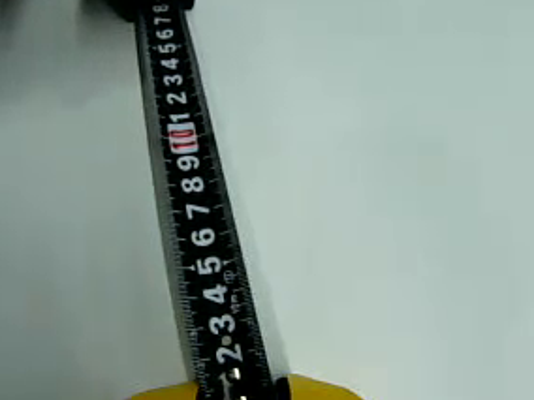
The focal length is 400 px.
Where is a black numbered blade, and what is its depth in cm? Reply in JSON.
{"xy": [209, 282], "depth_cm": 11.7}
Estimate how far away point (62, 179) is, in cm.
15.2
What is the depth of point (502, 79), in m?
0.17
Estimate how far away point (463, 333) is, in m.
0.13
